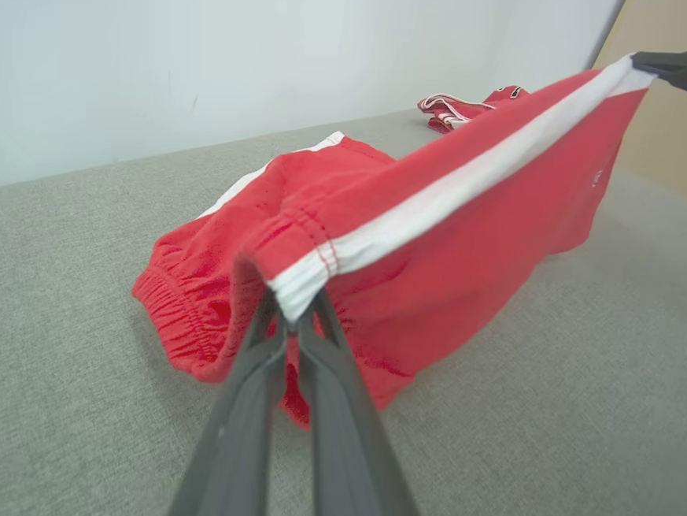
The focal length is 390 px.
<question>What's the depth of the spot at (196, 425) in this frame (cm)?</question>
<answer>16.9</answer>
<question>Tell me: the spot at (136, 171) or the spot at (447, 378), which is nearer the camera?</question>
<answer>spot at (447, 378)</answer>
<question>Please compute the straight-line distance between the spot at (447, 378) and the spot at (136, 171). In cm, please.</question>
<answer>32.2</answer>
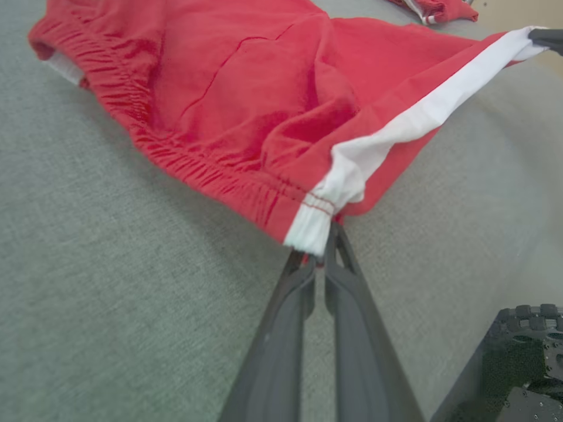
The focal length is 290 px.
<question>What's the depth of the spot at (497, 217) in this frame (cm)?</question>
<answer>20.5</answer>
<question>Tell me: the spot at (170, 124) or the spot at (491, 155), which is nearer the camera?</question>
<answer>spot at (170, 124)</answer>
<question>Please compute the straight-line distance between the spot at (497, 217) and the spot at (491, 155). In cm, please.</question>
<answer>7.2</answer>
